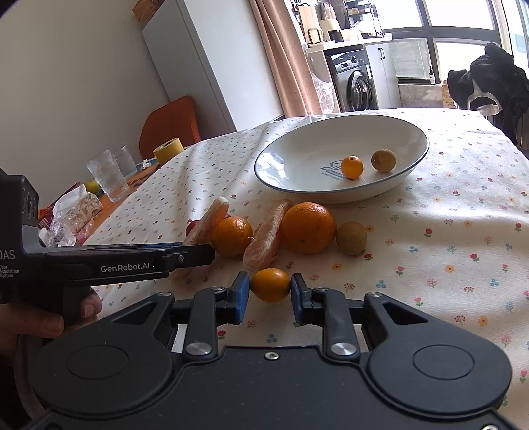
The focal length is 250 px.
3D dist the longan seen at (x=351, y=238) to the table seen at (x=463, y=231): 10 cm
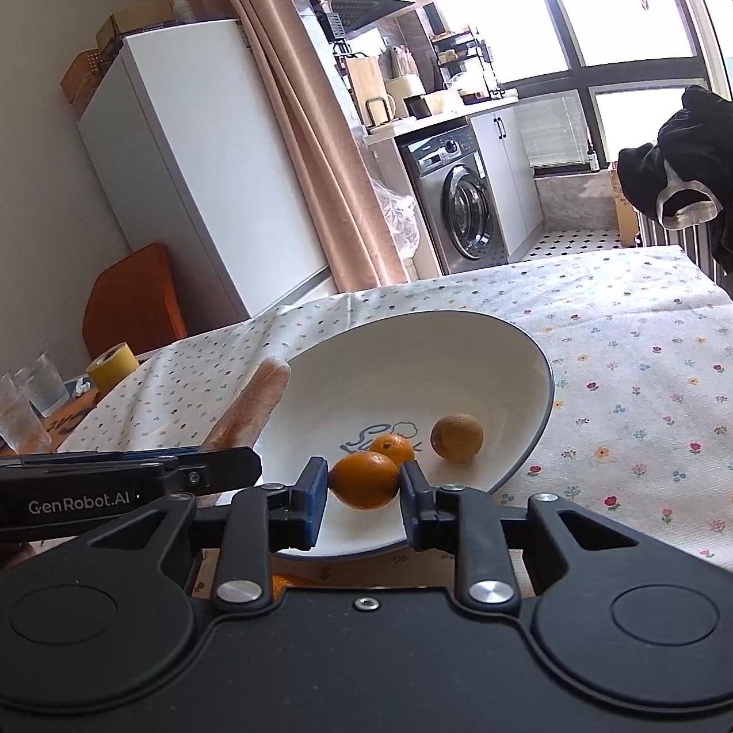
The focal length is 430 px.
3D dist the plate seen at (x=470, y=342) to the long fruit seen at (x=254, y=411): 15 cm
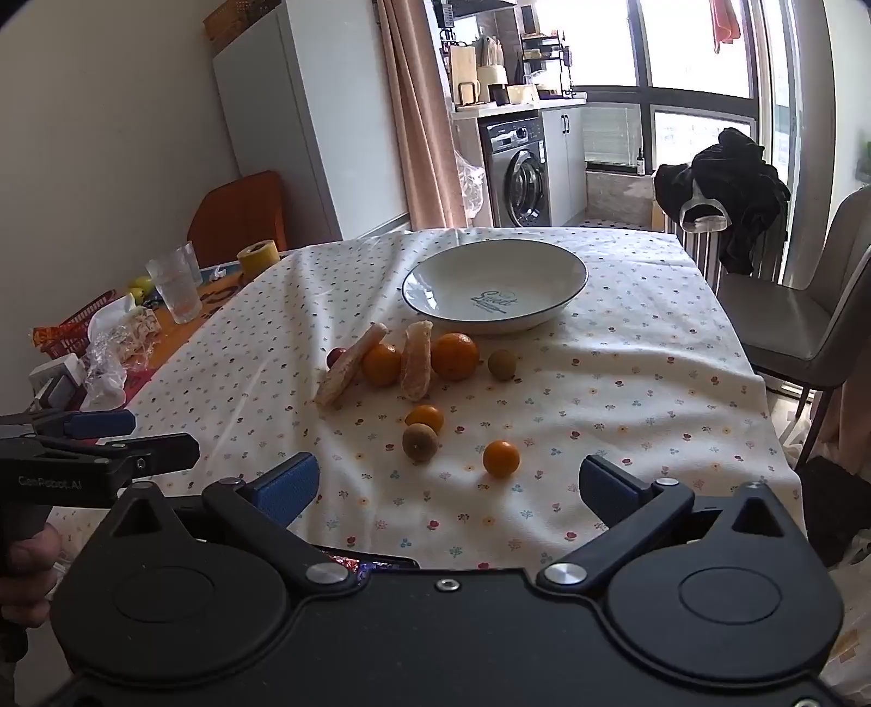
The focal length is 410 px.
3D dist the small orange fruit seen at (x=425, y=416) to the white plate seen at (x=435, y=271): 24 cm
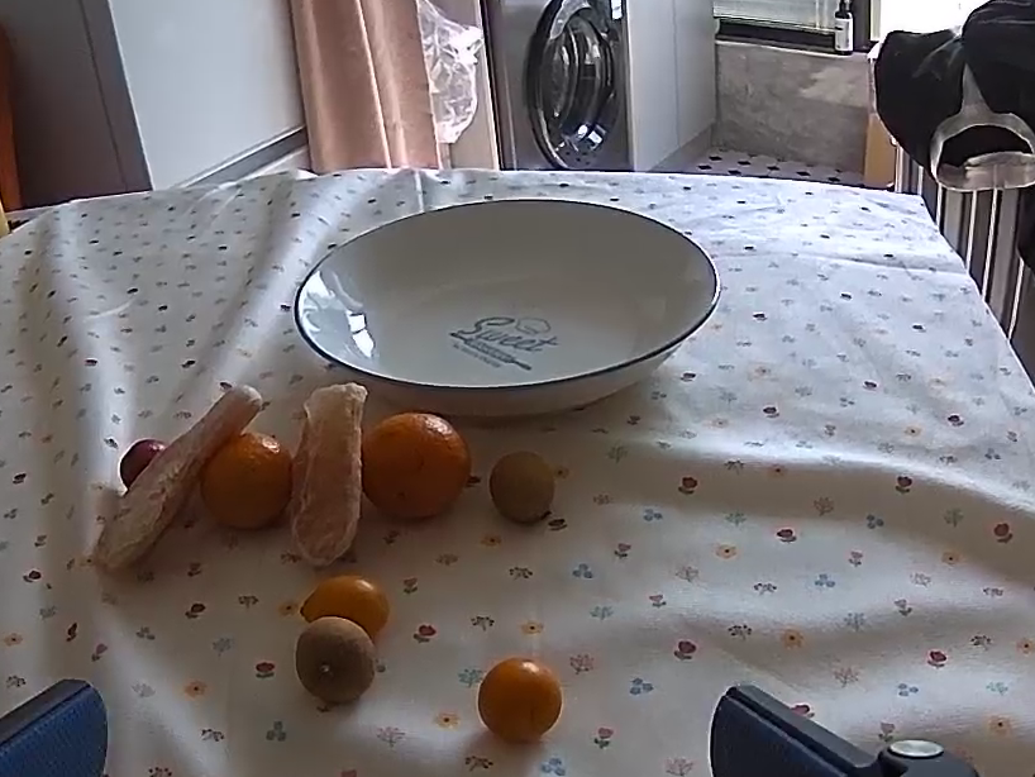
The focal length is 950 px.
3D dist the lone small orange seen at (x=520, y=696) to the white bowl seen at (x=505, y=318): 26 cm
